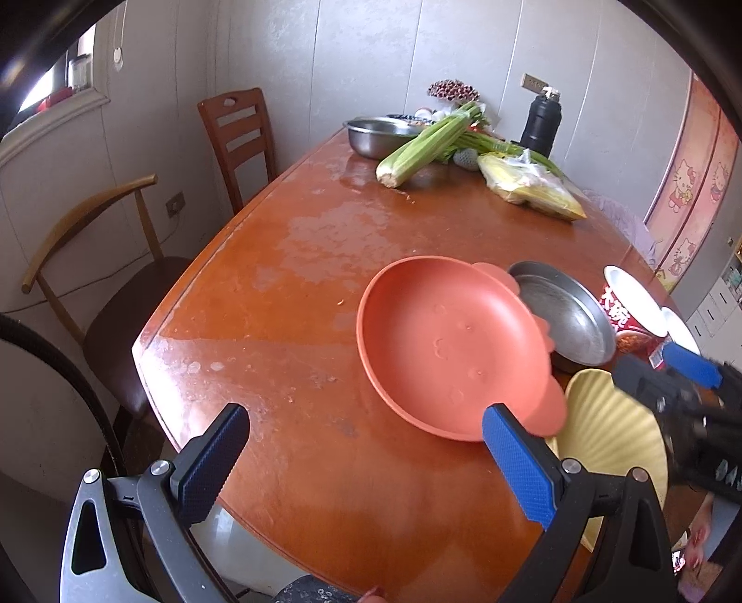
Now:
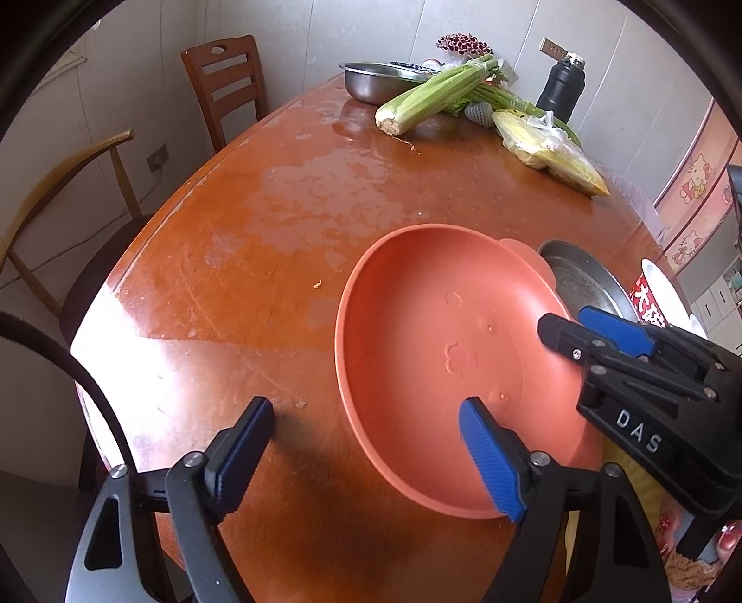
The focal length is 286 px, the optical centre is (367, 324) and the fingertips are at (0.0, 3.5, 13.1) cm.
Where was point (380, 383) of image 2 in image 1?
[387, 361]
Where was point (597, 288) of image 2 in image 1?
[568, 297]
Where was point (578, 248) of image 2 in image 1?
[547, 266]
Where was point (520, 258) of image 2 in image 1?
[490, 276]
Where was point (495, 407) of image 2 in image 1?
[474, 381]
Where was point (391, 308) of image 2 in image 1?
[393, 315]
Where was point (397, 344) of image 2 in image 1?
[399, 338]
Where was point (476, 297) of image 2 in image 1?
[457, 307]
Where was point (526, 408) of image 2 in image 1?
[499, 380]
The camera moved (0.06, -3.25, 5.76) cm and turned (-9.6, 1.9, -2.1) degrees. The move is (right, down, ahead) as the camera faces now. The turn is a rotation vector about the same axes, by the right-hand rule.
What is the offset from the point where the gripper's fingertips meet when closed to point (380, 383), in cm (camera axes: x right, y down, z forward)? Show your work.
Same point in image 1: (387, 361)
Lens distortion: small
Corrected for the turn = (387, 361) rotated by (9.6, -1.9, 2.1) degrees = (377, 313)
Shift in y = 313 - 383 = -70 px
Pixels from centre = 313 - 324 = -11 px
Depth = (focal length * move down - pixels from centre * move ahead) / shift = (286 * (-3.25) - (-11) * 5.76) / (-70) = (-929.5 - (-63.36)) / (-70) = -866.14 / (-70) = 12.4 cm
Right of the camera = (x - centre x) * depth / focal length = (380 - 367) * 12.4 / 286 = 0.6 cm
Down from the camera = (y - centre y) * depth / focal length = (383 - 324) * 12.4 / 286 = 2.6 cm
Offset = (right, down, depth) - fingertips = (0.6, 2.6, 12.4) - (0.0, 3.5, 13.1) = (0.6, -0.9, -0.7) cm
Between the fingers? maybe
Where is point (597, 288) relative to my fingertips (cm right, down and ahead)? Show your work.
Same point in image 1: (568, 297)
Lens distortion: too large to triangulate
Depth: about 20.6 cm
Right of the camera: about 21.9 cm
Down from the camera: about -3.4 cm
Offset = (right, down, depth) - fingertips = (21.9, -3.4, 20.6) - (0.0, 3.5, 13.1) = (21.9, -6.9, 7.5) cm
Between the fingers? no
